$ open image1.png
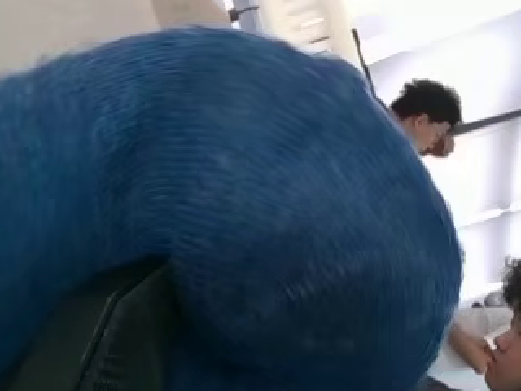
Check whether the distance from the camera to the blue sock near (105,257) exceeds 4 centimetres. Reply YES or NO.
YES

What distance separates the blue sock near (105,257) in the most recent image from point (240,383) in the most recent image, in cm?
2.8 centimetres

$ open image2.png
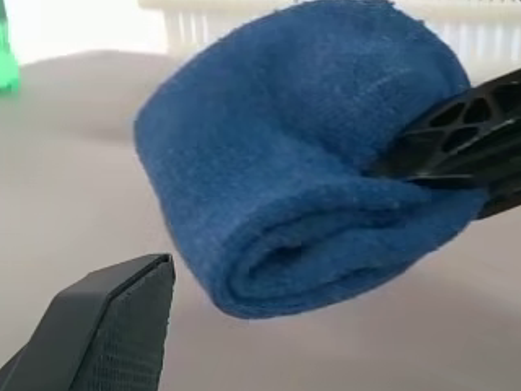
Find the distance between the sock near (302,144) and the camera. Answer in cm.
17.2 centimetres

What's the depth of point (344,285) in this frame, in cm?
16.2 centimetres

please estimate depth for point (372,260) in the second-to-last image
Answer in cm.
9.4 centimetres

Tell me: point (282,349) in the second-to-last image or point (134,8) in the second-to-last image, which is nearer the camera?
Point (282,349) in the second-to-last image

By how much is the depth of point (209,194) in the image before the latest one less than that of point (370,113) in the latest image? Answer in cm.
7.9 centimetres

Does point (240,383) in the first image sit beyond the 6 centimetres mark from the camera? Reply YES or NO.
YES

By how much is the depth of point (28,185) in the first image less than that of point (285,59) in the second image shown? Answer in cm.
9.3 centimetres

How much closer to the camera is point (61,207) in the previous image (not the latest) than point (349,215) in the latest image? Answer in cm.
6.6 centimetres

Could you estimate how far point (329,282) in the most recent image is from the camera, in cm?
16.0 centimetres

